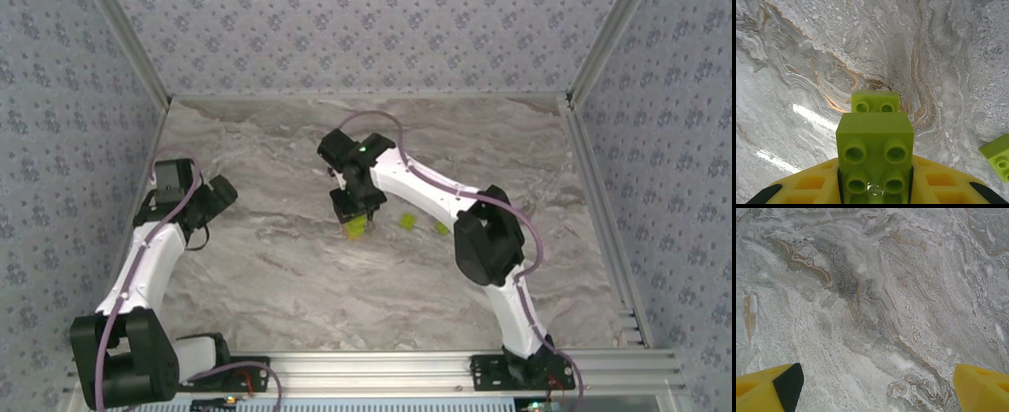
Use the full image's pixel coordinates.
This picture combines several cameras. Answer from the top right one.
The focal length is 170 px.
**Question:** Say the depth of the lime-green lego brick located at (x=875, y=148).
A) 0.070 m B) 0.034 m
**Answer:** A

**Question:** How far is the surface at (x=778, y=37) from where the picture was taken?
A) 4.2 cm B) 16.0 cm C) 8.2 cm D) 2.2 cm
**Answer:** B

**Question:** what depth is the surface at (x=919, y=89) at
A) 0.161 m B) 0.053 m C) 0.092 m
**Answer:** A

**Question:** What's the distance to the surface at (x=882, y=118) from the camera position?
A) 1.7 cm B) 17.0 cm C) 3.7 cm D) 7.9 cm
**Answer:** D

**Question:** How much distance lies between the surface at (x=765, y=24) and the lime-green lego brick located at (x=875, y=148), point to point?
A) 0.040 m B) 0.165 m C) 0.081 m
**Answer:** B

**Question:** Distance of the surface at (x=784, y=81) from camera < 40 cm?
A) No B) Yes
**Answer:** B

